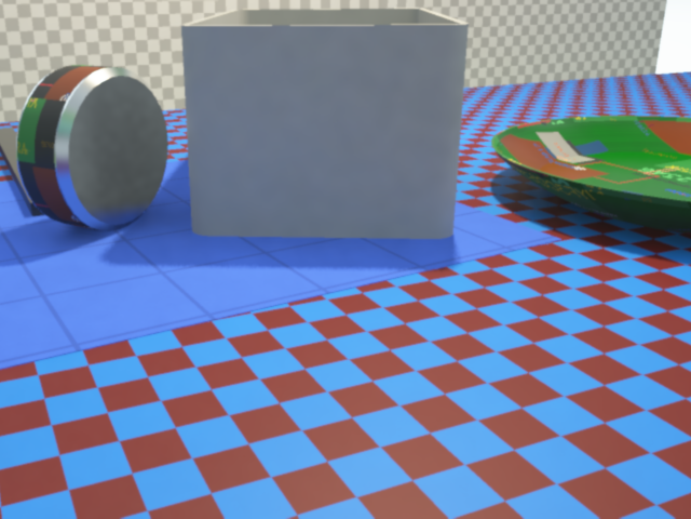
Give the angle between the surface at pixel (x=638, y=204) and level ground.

About 39°.

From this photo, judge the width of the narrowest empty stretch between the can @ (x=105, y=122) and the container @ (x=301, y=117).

About 2 centimeters.

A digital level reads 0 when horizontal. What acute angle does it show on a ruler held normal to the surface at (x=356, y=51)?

About 0°.

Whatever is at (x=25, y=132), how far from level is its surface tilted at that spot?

About 71°.

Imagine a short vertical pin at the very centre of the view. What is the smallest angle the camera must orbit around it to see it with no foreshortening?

About 20°.

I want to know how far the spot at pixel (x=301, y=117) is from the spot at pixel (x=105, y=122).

About 10 centimeters.

